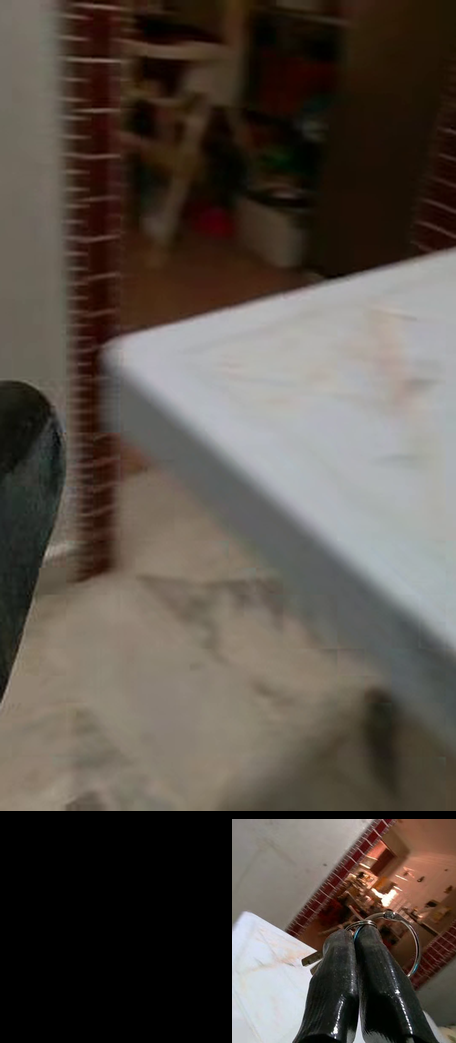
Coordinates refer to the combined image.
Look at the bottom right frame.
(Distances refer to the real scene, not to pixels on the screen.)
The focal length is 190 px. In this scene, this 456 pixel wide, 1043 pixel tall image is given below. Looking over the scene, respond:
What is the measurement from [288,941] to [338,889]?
1.805 feet

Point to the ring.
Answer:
(399, 938)

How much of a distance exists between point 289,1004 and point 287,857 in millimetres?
744

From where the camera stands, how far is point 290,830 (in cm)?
82.2

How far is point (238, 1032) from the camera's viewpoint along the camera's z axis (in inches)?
7.97

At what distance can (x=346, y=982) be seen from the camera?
2.37 inches

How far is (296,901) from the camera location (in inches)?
36.62

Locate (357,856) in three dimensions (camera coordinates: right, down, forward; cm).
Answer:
(6.2, -35.3, 88.9)

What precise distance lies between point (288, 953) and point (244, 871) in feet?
2.077

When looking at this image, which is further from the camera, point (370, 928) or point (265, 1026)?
point (265, 1026)

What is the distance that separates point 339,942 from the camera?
0.078m

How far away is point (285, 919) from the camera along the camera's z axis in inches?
37.53

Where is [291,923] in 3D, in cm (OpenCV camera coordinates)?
(-26.7, -3.9, 94.9)

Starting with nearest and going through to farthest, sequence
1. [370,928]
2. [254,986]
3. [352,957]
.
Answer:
[352,957]
[370,928]
[254,986]

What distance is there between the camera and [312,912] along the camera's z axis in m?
0.941

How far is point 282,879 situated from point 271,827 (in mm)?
223

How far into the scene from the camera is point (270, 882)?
0.873 metres

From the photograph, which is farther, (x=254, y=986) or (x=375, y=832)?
(x=375, y=832)

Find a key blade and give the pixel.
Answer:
(312,957)
